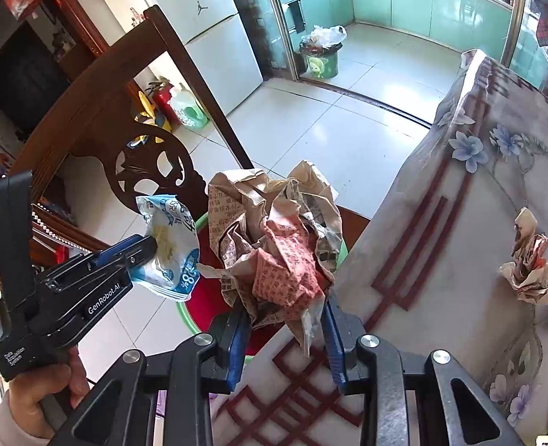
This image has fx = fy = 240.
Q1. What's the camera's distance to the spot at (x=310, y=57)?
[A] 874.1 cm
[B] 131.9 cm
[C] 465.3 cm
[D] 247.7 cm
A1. B

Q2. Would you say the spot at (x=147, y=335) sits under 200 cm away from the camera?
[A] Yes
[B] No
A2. A

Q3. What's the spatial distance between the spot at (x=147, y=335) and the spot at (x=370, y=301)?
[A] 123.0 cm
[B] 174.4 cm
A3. A

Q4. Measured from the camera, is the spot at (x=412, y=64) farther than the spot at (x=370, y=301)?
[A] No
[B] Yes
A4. B

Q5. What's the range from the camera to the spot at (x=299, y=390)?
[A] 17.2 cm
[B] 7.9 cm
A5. A

